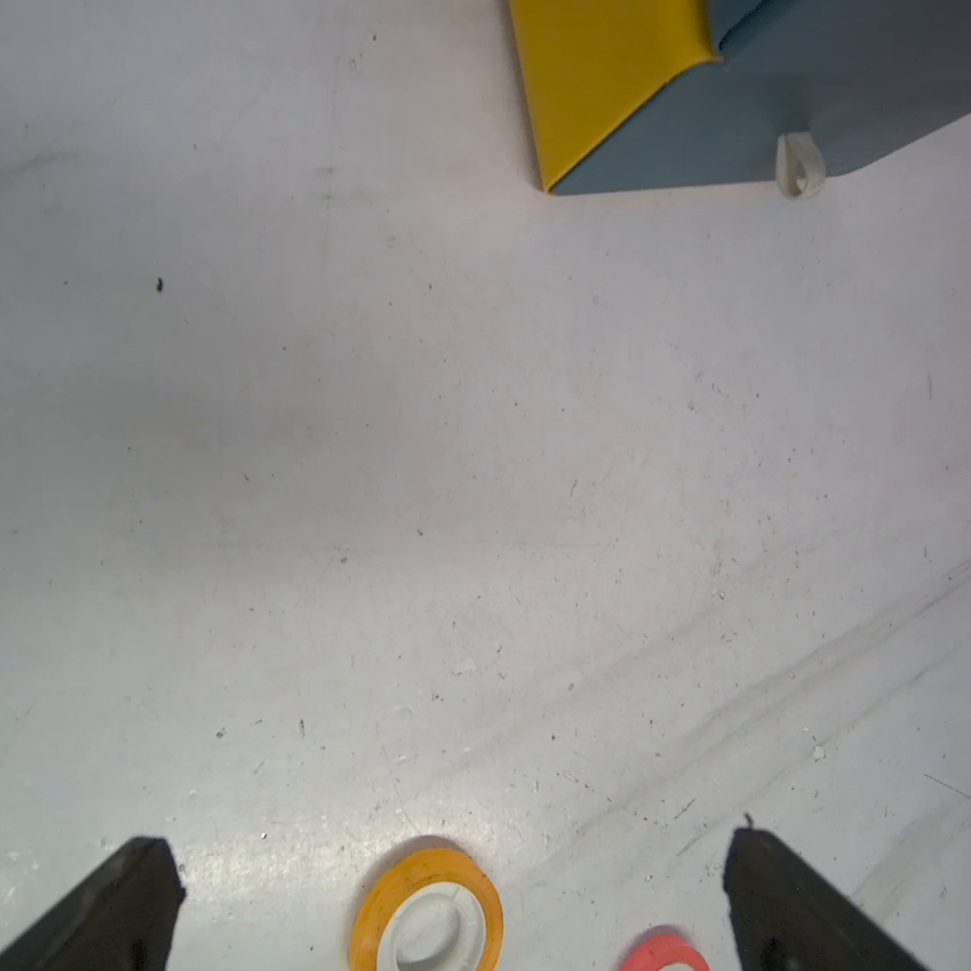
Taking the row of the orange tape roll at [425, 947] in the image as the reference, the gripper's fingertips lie above it.
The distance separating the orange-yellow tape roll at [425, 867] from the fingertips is 0.122 m.
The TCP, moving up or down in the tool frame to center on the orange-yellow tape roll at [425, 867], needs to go 0.102 m down.
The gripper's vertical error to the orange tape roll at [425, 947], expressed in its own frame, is 0.129 m down.
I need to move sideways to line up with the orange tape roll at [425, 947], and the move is 0.001 m left.
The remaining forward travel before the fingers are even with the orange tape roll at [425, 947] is 0.058 m.
